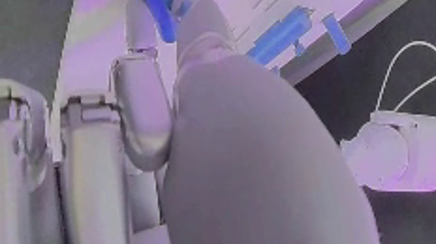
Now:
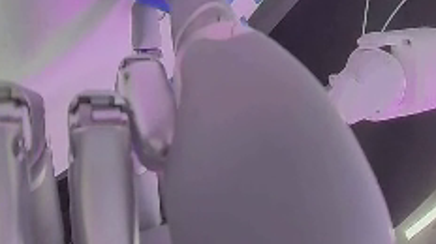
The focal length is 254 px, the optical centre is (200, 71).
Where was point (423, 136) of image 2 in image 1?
[416, 226]
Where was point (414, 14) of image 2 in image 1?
[424, 104]
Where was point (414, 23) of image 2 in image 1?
[423, 111]
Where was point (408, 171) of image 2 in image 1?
out of view
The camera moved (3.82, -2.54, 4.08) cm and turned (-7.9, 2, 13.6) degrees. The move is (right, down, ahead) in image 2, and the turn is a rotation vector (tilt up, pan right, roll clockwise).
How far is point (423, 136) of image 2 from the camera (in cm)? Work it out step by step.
In image 1: (416, 226)
Lens distortion: too large to triangulate
Estimated depth ≈ 82.4 cm
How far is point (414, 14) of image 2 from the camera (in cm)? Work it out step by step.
In image 1: (424, 104)
Lens distortion: too large to triangulate
Estimated depth ≈ 54.4 cm
